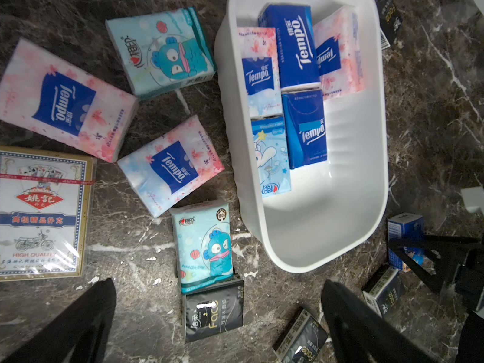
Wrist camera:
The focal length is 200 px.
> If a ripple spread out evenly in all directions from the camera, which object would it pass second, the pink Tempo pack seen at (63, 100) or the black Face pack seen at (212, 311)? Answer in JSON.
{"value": "the black Face pack"}
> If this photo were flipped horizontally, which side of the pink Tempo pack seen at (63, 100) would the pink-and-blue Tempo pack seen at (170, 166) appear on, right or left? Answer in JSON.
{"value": "left"}
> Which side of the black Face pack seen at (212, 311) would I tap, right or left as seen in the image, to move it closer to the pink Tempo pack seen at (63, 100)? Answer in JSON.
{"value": "right"}
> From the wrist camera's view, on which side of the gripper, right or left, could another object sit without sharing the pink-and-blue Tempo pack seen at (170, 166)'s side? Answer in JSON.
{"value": "right"}
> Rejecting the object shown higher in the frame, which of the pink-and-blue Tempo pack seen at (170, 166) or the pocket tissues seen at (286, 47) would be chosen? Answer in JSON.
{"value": "the pink-and-blue Tempo pack"}
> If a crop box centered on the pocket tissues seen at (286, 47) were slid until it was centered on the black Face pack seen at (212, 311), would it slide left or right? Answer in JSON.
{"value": "left"}
